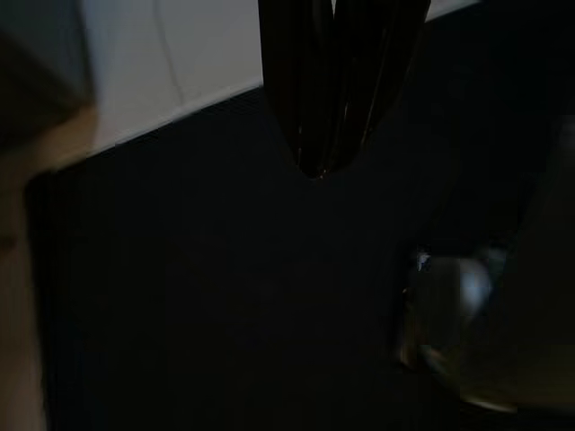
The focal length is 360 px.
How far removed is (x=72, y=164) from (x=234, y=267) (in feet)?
1.551

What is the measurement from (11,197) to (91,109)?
0.900 feet

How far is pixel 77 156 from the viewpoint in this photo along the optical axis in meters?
0.792

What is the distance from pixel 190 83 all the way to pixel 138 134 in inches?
6.17

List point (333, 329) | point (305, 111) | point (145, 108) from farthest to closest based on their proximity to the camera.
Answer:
point (145, 108) > point (333, 329) > point (305, 111)

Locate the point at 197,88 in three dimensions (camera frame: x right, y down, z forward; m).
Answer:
(-0.196, -0.282, 0.759)

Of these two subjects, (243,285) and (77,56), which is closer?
(243,285)

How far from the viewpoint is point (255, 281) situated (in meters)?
0.600

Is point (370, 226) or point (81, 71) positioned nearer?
point (370, 226)

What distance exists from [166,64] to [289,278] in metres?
0.577

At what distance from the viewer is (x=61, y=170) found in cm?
79.4

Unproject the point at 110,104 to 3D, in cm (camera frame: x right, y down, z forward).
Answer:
(-41.3, -26.9, 82.0)

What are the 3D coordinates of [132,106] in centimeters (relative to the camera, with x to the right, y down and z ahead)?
(-35.4, -25.8, 80.2)

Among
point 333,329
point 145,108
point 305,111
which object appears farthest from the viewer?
point 145,108

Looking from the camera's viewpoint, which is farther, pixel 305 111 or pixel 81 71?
pixel 81 71

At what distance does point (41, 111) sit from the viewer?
2.628 feet

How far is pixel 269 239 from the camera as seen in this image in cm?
61.5

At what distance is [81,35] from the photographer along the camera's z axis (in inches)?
34.52

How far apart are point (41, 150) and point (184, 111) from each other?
37.6cm

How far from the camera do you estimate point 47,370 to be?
25.71 inches

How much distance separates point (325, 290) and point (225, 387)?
0.224 m

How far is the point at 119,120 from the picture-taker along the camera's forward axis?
2.628ft

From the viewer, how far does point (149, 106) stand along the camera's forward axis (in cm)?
78.7
